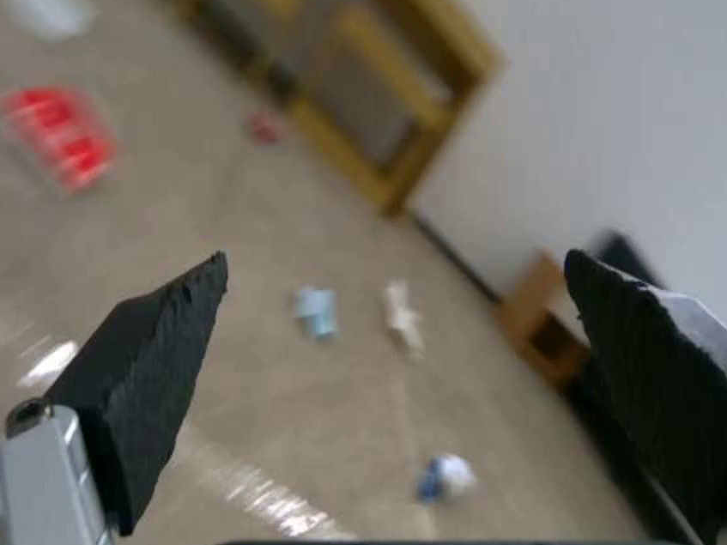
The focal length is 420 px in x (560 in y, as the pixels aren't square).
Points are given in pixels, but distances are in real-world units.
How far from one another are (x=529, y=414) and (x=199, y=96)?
1.382 meters

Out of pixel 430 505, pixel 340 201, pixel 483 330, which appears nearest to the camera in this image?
pixel 430 505

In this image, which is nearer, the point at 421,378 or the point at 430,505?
the point at 430,505

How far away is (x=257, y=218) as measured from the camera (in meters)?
0.958

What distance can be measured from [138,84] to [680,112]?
259.9 centimetres

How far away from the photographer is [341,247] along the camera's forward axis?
47.94 inches

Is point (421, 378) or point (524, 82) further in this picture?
point (524, 82)

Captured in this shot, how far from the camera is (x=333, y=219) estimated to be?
1308 millimetres

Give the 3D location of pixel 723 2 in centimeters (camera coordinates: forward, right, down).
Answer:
(211.6, 183.2, -103.1)

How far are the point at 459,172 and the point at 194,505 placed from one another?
77.48 inches

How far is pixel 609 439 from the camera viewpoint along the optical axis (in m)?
2.353

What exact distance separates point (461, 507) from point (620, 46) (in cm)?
210.3

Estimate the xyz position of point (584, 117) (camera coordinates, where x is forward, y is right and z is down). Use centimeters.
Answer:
(224.5, 119.1, -63.0)

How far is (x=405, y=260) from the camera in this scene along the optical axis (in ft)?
5.190

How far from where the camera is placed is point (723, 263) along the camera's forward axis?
8.403ft

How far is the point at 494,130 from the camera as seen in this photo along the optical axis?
7.173ft

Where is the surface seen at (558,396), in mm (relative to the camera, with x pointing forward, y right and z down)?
(2108, 985, 468)

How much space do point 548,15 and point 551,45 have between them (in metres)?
0.109

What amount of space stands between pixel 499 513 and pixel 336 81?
5.079 feet

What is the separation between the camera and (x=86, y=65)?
32.24 inches

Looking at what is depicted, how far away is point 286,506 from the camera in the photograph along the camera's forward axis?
549 mm

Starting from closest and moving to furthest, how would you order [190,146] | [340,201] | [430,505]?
1. [430,505]
2. [190,146]
3. [340,201]

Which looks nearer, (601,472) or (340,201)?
(340,201)
